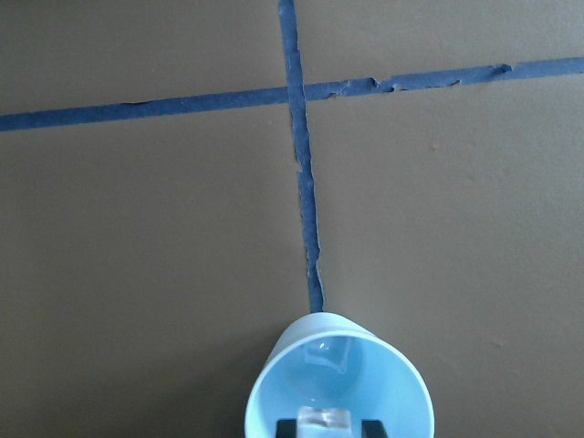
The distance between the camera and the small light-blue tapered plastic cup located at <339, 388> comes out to 25.0 centimetres.
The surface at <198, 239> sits 25.4 centimetres from the camera.
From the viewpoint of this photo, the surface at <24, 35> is 25.2 centimetres away.
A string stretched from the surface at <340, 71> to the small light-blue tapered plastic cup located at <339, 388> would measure 19.0 centimetres.
